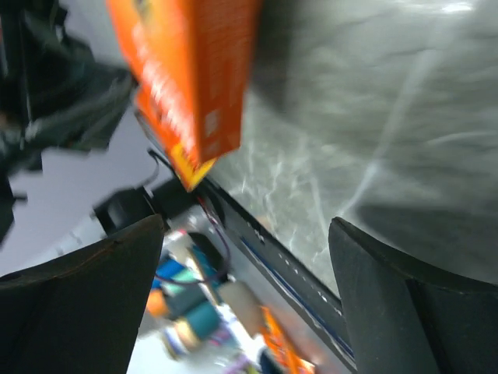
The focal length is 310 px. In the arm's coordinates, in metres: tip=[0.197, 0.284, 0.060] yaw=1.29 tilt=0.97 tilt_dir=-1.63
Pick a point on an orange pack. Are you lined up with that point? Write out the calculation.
Orange pack: pixel (187, 48)
Going straight down, the gripper lands at: (315, 177)
Error right in the picture: about -0.040 m
Error up in the picture: about 0.070 m
Picture right, in the arm's axes = (cos(yaw), sin(yaw)) = (cos(1.29), sin(1.29)) = (0.277, 0.961)
Picture up, in the arm's axes = (-sin(yaw), cos(yaw)) = (-0.961, 0.277)
Move = error right * picture right + error up * picture up = -0.040 * (0.277, 0.961) + 0.070 * (-0.961, 0.277) = (-0.078, -0.019) m
Target = tip + move = (0.197, 0.284) + (-0.078, -0.019) = (0.119, 0.265) m
Length of the move = sqrt((-0.078)^2 + (-0.019)^2) = 0.080 m
Lined up (within 0.02 m)? 0.080 >= 0.02, so no
